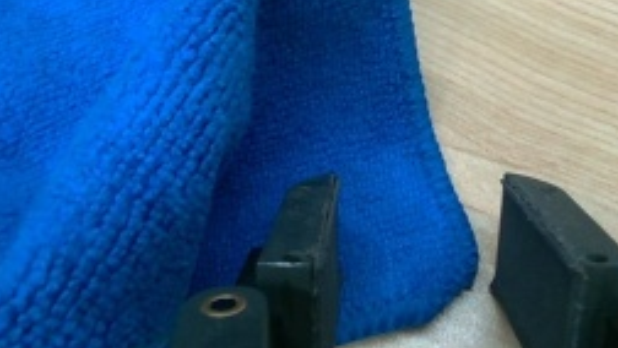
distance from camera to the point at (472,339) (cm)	10.3
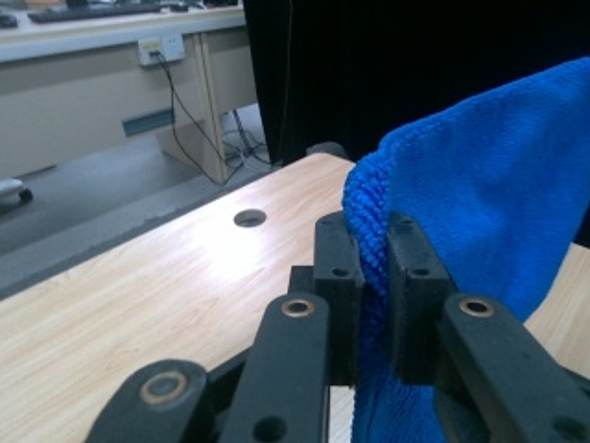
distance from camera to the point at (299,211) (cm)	62.7
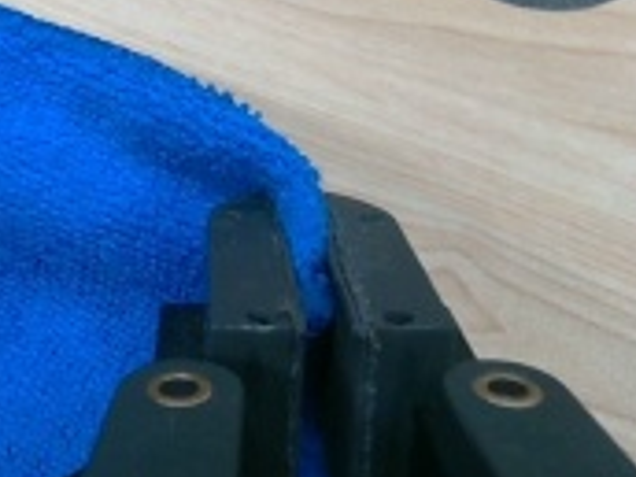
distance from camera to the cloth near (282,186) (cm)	11.7
